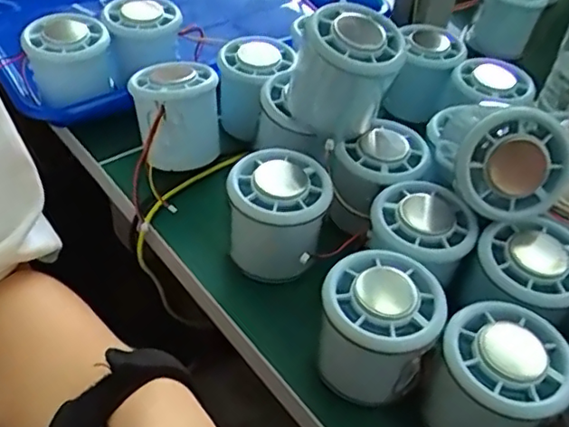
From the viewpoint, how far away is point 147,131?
39.1 centimetres

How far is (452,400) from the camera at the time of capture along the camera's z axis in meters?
0.272

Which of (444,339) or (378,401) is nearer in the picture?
(444,339)

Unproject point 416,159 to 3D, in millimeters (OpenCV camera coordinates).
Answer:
(78, -32, 365)

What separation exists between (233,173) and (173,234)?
6.5 centimetres

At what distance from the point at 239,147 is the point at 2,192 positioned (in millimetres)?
171

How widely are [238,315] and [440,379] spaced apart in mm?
116

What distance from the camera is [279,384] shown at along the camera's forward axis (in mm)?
320

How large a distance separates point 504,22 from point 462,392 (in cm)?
40.3

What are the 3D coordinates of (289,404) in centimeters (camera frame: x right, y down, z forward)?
(0.2, 10.0, 32.2)

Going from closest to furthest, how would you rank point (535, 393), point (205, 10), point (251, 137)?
point (535, 393) → point (251, 137) → point (205, 10)

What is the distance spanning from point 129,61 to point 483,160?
26.6cm

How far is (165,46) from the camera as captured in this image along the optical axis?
0.450 metres

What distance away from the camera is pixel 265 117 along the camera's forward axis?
39.1 cm

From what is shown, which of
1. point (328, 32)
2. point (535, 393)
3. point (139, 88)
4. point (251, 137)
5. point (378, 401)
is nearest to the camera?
point (535, 393)

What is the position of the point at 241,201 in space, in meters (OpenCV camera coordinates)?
(-0.023, -0.006, 0.325)

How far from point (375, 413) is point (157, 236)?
166 mm

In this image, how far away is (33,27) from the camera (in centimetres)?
41.1

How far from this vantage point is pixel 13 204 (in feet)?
1.023

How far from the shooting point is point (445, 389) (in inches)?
10.76

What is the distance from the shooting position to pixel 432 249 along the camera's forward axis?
31.6 centimetres

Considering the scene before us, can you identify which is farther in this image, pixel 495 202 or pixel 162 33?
pixel 162 33

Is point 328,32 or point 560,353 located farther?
point 328,32
